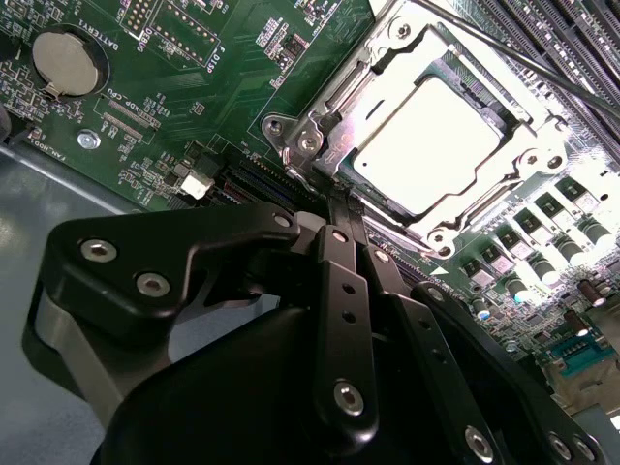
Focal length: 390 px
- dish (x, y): No dish in view
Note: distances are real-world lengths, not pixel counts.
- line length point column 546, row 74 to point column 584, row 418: 176 mm
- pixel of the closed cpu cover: column 382, row 77
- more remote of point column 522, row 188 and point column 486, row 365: Point column 522, row 188
